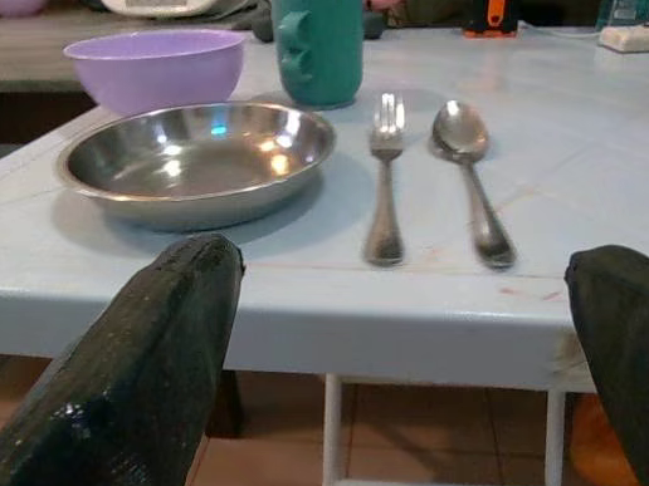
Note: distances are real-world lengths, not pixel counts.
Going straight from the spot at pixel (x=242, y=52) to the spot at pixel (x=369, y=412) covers 806 mm.
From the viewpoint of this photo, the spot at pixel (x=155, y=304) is 72 mm away.
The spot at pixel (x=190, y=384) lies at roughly 77 mm from the camera.
